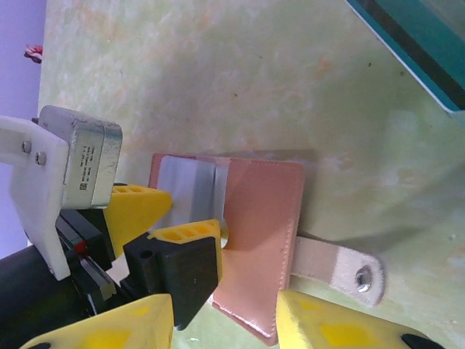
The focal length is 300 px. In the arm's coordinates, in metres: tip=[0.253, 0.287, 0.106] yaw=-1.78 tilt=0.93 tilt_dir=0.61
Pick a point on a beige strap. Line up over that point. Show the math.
Beige strap: at (351, 272)
Spot straight below the gripper: (346, 272)
Gap right in the picture ≈ 0.002 m
Gap up in the picture ≈ 0.000 m
Picture right, in the arm's axes = (cos(yaw), sin(yaw)) = (cos(-1.78), sin(-1.78)) = (-0.208, -0.978)
Picture up, in the arm's axes = (-sin(yaw), cos(yaw)) = (0.978, -0.208)
Move = gap right × picture right + gap up × picture up = 0.002 × (-0.208, -0.978) + 0.000 × (0.978, -0.208) = (0.000, -0.002) m
Target = tip + move = (0.253, 0.287) + (0.000, -0.002) = (0.253, 0.285) m
Length of the move = √(0.000² + (-0.002)²) = 0.002 m
Already lined up (within 0.02 m)? 0.002 < 0.02, so yes
